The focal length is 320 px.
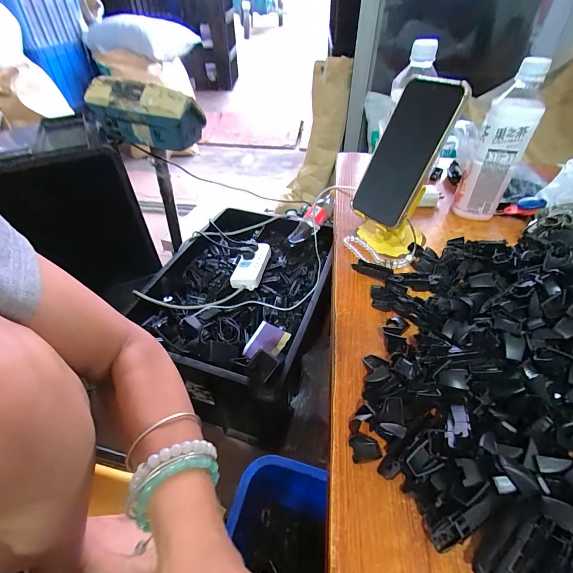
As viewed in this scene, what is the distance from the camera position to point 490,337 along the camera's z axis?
0.286 metres

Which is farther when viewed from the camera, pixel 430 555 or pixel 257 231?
pixel 257 231

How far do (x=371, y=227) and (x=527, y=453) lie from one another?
329mm

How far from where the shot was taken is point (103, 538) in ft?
1.107

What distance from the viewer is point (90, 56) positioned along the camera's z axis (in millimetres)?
1952

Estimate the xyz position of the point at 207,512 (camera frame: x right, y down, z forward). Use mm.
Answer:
(-48, 137, 196)

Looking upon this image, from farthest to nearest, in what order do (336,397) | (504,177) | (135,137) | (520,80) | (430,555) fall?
(135,137) → (504,177) → (520,80) → (336,397) → (430,555)

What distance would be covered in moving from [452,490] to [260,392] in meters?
0.434

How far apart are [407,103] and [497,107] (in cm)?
14.5

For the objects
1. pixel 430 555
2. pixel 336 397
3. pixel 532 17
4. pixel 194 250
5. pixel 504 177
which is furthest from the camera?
pixel 532 17

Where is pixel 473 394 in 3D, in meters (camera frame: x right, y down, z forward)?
(0.154, 0.089, 0.267)

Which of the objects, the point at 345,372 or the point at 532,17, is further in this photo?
the point at 532,17

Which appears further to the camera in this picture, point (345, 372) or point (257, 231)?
point (257, 231)

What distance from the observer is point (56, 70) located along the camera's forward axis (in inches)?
72.36

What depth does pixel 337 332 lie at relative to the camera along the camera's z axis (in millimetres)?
347

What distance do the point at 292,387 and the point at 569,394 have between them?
69.7cm

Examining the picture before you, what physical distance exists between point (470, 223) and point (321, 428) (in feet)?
1.910

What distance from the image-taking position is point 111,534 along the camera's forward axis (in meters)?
0.346

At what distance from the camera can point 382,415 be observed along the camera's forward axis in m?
0.268

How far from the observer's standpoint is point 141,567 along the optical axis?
1.084 ft

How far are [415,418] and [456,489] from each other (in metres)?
0.054

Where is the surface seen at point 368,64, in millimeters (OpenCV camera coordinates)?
(380, -1024, 1494)

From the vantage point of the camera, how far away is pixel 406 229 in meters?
0.465
